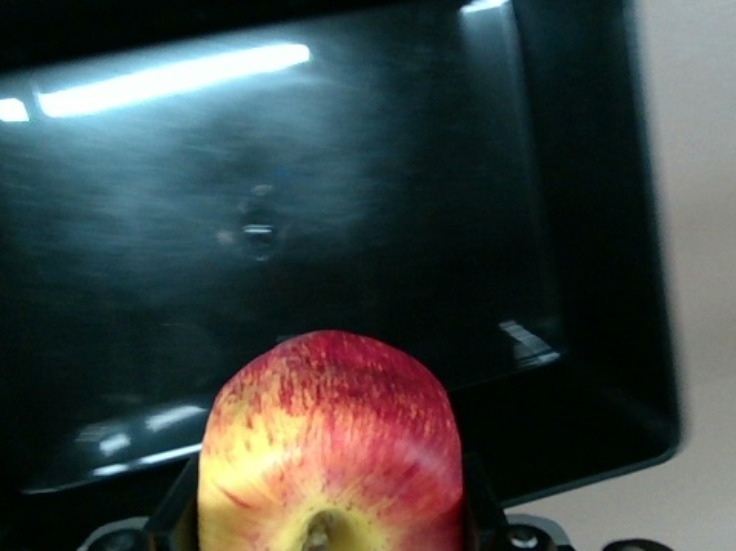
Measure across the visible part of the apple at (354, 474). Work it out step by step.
True span ≈ 6.2 cm
Opposite edges: (198, 474), (463, 474)
Apparent span = 463 − 198 = 265 px
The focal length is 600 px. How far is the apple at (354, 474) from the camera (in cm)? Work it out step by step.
Depth = focal length × true span / apparent span = 600 × 6.2 / 265 = 14.0 cm
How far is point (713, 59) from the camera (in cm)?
32.3
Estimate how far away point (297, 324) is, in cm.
31.6
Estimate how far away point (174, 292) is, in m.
0.304
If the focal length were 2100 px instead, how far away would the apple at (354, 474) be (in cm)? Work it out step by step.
Depth = focal length × true span / apparent span = 2100 × 6.2 / 265 = 49.1 cm
